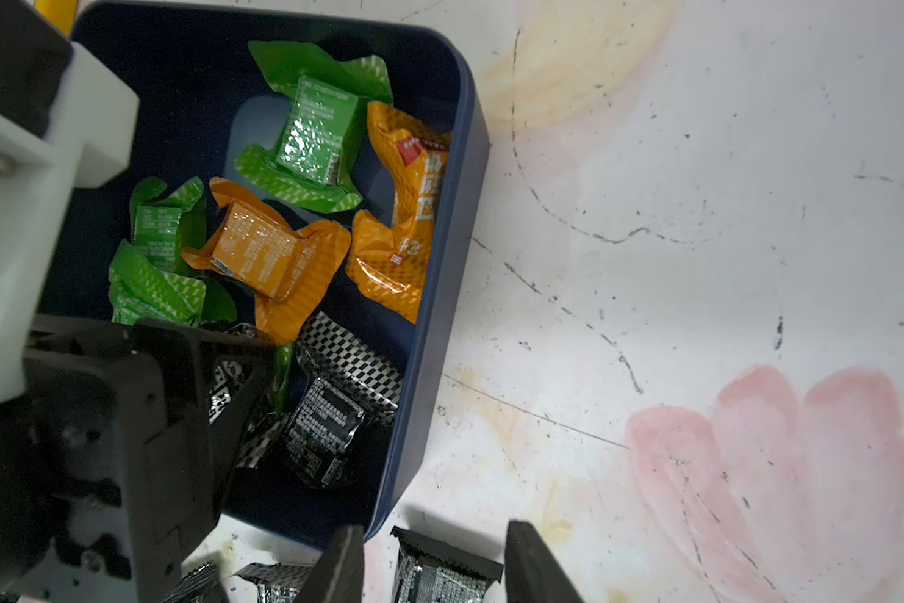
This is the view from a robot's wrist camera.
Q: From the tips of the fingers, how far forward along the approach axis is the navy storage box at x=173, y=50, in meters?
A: 0.183
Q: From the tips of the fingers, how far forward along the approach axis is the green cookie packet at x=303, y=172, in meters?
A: 0.142
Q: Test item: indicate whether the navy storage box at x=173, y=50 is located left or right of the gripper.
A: left
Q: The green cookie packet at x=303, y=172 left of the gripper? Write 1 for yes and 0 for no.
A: 1
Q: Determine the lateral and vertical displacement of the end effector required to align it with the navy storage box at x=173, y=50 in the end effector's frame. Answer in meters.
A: left 0.134 and up 0.107
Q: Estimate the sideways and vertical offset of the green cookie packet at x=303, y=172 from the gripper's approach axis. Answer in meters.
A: left 0.062 and up 0.057
